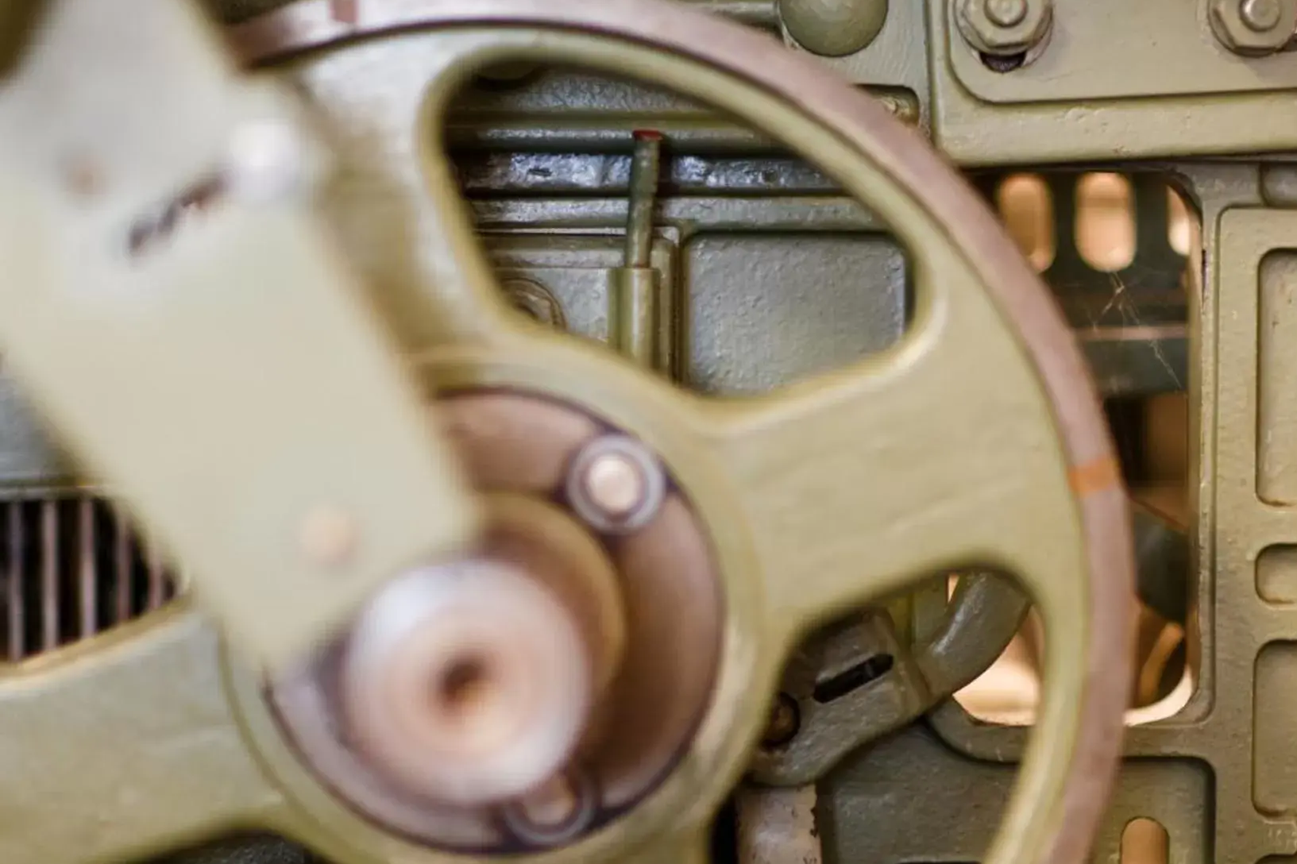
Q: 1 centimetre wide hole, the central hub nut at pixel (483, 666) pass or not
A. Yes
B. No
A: B
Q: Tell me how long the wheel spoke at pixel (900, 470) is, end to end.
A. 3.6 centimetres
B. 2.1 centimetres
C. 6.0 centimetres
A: A
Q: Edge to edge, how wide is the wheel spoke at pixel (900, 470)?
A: 2.5 centimetres
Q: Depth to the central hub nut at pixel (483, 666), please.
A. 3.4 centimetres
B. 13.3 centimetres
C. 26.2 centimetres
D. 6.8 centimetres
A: C
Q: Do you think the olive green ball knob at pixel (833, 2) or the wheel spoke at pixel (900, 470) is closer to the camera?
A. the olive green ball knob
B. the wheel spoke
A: B
